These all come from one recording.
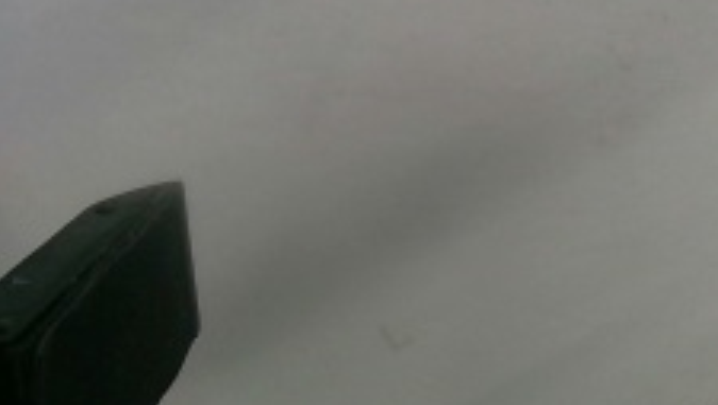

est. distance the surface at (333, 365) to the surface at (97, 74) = 85 mm
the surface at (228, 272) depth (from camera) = 164 mm
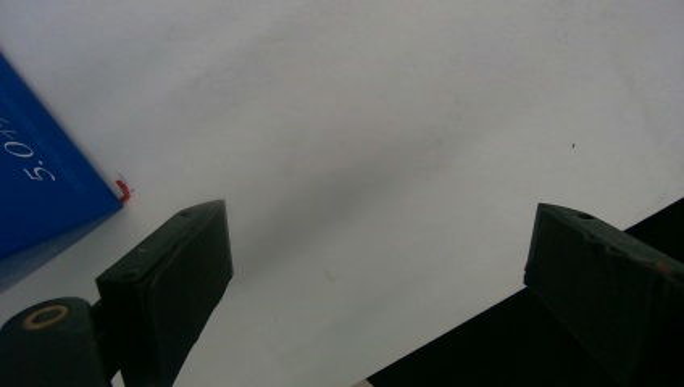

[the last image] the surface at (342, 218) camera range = 167 mm
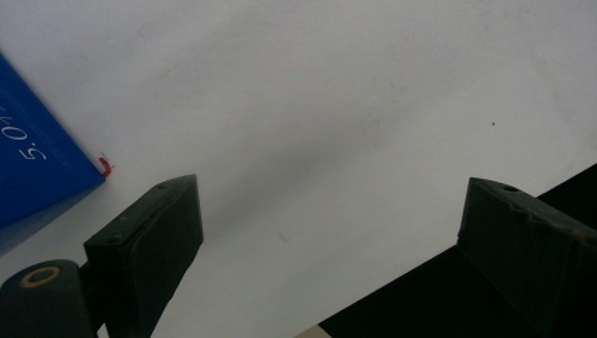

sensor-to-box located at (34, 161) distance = 125 mm
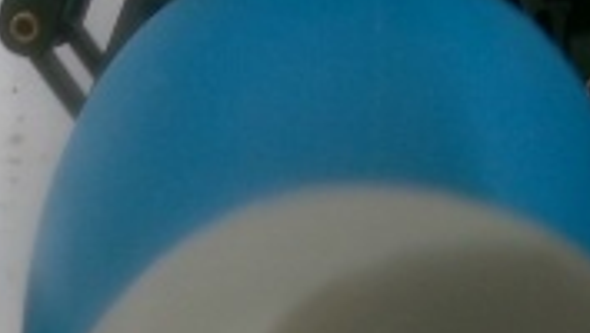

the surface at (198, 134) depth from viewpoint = 73 mm
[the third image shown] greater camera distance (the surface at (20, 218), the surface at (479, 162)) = the surface at (479, 162)
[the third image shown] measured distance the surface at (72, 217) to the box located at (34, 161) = 54 mm
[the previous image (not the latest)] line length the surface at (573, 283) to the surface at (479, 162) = 126 mm
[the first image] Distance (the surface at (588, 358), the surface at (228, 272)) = 88 mm
